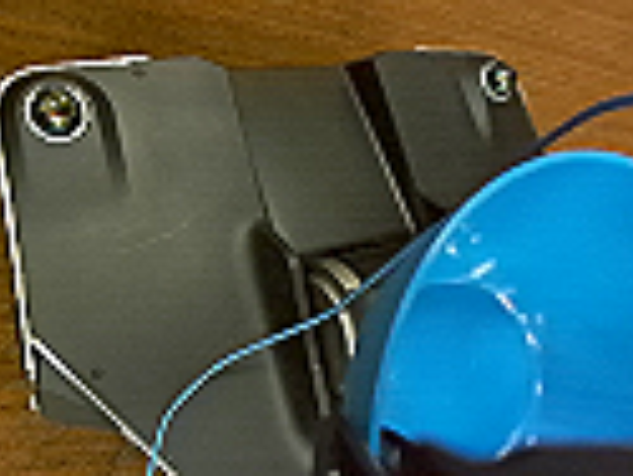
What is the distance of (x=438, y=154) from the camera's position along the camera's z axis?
57.2cm

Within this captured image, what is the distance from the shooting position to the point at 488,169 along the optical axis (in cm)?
59.8

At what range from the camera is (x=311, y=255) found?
49.4 cm

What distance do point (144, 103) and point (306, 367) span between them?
30.0 cm

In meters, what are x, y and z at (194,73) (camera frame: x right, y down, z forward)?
(-0.128, -0.173, 0.472)

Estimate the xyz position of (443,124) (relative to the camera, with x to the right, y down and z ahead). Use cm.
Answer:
(15.6, -14.2, 58.9)

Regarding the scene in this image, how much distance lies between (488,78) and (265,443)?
1.727ft

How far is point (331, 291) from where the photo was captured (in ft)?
1.245

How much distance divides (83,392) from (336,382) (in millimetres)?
214

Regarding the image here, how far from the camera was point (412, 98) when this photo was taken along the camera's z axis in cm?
58.1

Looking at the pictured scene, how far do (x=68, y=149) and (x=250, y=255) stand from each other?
7.65 inches

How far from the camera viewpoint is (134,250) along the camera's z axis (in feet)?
1.325

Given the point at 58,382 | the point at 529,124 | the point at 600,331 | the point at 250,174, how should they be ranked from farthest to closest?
the point at 529,124 → the point at 250,174 → the point at 58,382 → the point at 600,331

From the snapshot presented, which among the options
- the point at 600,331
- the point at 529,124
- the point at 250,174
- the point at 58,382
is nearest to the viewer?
the point at 600,331

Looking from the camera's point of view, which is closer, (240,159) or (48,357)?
(48,357)

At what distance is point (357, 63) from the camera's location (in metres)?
0.593

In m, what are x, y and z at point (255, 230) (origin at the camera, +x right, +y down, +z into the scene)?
(-0.060, -0.007, 0.446)

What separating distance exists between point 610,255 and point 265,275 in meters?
0.291

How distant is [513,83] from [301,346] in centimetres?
47.7

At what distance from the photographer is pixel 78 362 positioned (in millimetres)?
365

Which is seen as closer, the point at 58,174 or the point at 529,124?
the point at 58,174

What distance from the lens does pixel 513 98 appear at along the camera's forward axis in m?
0.650
